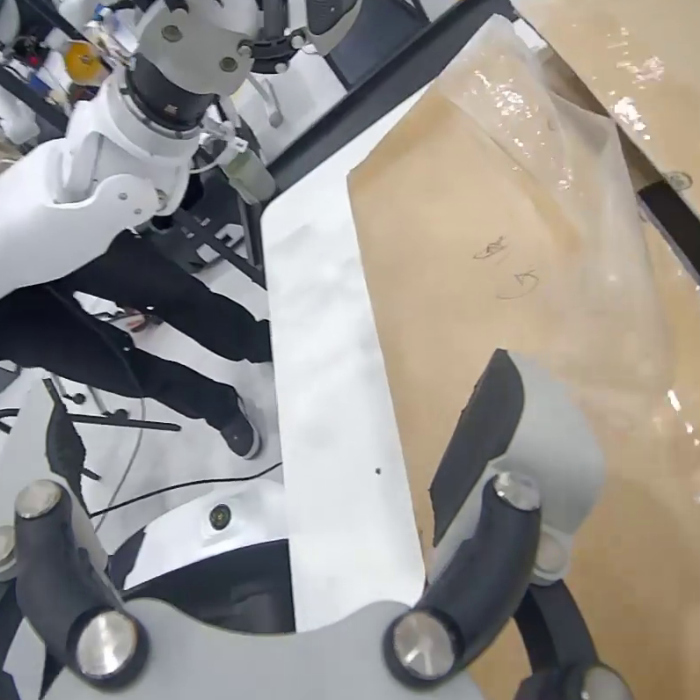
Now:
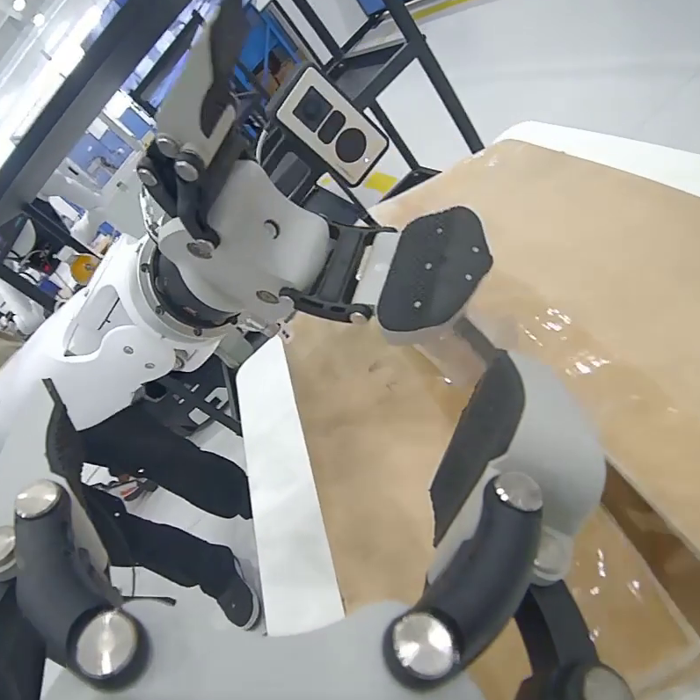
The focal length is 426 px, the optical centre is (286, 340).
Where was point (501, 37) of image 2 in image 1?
out of view
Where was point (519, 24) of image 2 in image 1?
out of view
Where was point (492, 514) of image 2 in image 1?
on the gripper
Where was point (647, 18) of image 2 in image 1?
out of view
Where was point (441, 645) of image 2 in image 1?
on the gripper
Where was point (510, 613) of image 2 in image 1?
on the gripper
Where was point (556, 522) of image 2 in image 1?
on the gripper
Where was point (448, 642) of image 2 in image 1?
on the gripper
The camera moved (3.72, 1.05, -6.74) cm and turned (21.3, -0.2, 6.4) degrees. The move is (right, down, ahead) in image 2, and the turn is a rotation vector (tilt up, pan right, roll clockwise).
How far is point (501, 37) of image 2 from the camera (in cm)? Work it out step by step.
Same point in image 1: out of view, so can't triangulate
Depth by eye ≈ 217.1 cm
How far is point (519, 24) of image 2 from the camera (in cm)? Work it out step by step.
Same point in image 1: out of view, so can't triangulate
Depth by eye ≈ 212.2 cm
